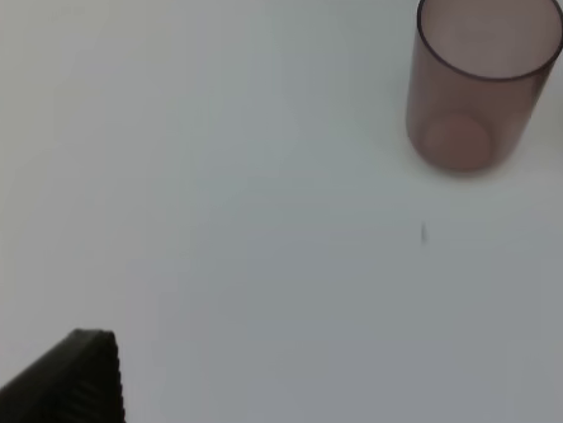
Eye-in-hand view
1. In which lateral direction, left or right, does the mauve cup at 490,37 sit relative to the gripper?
Right.
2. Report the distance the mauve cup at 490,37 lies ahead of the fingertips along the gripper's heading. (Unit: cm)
26.8 cm.
